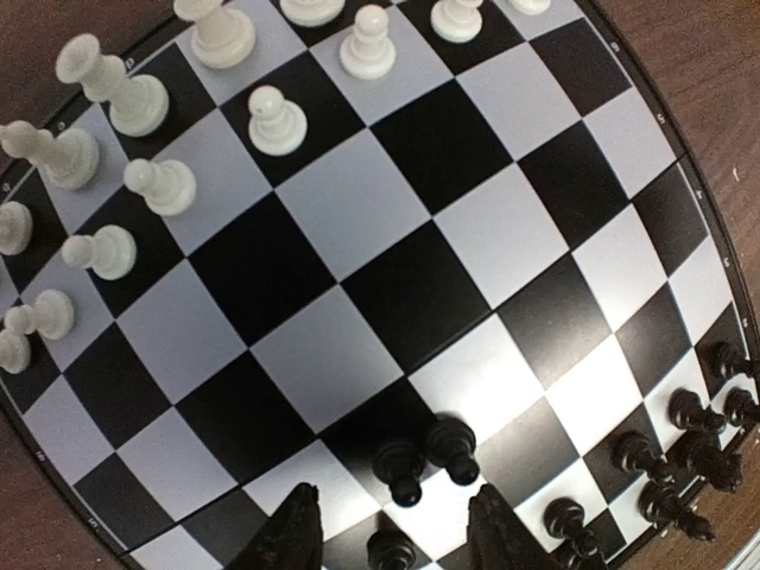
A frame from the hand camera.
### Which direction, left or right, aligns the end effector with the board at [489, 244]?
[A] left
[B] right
B

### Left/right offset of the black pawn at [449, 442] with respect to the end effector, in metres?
right: 0.015 metres

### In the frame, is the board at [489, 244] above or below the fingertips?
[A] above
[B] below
A

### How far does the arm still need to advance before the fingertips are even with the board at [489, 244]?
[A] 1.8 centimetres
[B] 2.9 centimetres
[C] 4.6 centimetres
C

